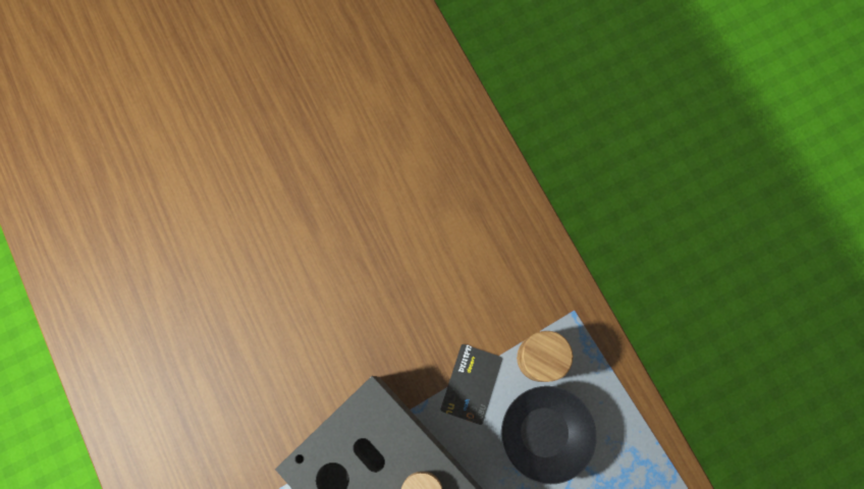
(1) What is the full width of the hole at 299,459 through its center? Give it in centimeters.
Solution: roughly 1 centimeter
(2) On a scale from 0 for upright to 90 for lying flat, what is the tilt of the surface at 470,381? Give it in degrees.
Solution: roughly 90°
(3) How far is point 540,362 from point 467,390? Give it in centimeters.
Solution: roughly 11 centimeters
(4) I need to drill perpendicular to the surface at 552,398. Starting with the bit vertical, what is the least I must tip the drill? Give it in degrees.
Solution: roughly 47°
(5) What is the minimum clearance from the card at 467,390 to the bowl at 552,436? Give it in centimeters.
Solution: roughly 3 centimeters
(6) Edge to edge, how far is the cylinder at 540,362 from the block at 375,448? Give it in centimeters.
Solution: roughly 13 centimeters
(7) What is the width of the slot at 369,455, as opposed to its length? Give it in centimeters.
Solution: roughly 2 centimeters
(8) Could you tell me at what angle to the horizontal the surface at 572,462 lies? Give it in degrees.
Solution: roughly 50°
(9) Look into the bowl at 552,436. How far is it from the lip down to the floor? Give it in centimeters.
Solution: roughly 3 centimeters
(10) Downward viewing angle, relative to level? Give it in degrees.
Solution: roughly 78°
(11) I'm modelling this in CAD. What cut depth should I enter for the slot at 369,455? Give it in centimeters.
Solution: roughly 4 centimeters
